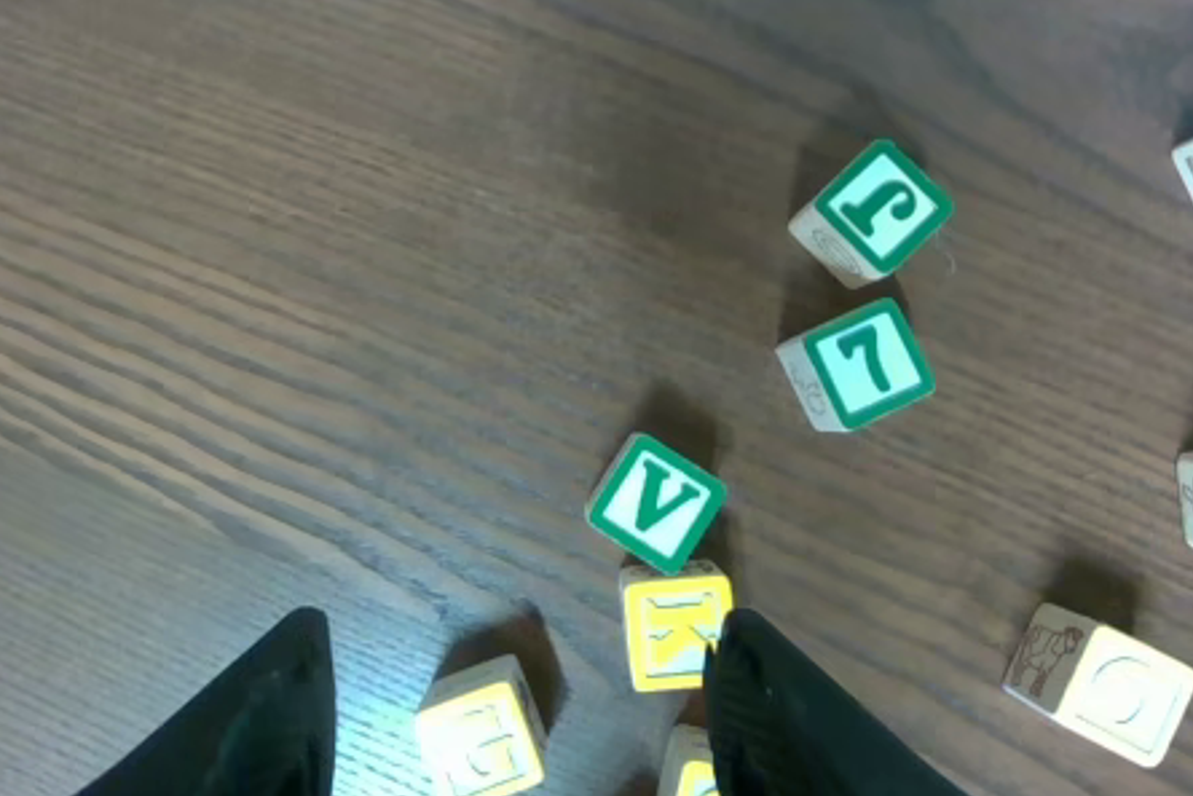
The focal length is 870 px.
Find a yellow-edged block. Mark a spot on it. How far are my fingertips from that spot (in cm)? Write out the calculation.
Where the fingertips would meet: at (504, 660), depth ≈ 9.5 cm
Yellow-edged block: at (676, 607), depth ≈ 24.5 cm
Forward = object depth - fingertip depth = 24.5 - 9.5 = 15.0 cm
Right of the fingertips ≈ 4.7 cm
Down from the fingertips ≈ 3.8 cm
Distance = √(forward² + right² + down²) = √(15.0² + 4.7² + 3.8²) = 16.2 cm
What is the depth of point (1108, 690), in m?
0.236
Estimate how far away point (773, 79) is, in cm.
28.7
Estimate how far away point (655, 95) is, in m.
0.289
